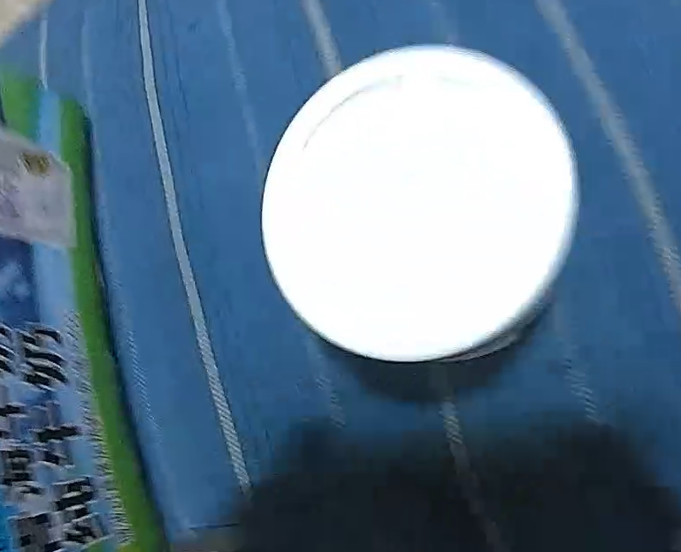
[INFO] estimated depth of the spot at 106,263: 17.5 cm
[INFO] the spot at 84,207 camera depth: 17.2 cm
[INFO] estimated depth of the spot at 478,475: 12.0 cm
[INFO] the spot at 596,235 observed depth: 11.5 cm
